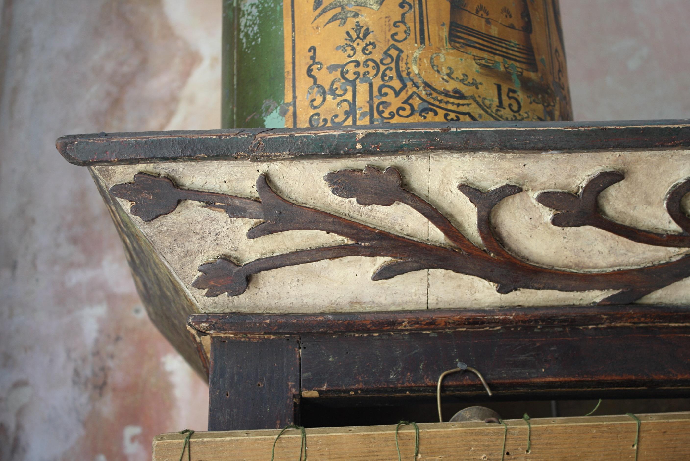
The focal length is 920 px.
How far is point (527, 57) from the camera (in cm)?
86.0
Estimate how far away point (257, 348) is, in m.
0.779
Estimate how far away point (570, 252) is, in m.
0.762
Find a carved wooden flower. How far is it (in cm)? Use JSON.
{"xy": [367, 185], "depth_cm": 72.9}
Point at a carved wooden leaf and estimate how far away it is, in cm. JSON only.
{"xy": [579, 201], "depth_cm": 73.6}
